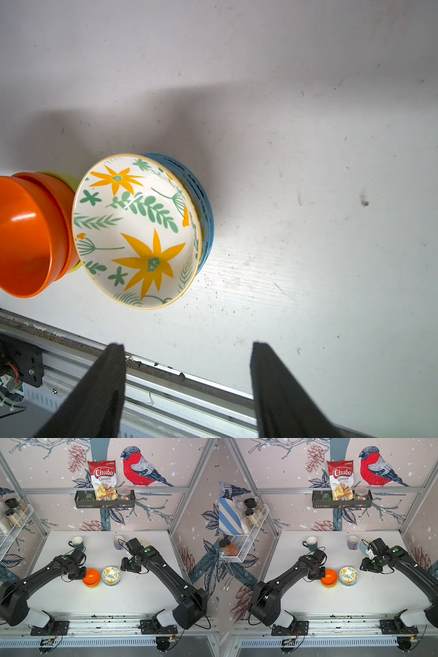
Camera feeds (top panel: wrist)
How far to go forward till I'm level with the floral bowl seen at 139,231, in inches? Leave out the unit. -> 6.1
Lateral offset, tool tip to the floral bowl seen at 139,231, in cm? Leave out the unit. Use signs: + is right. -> -5.0
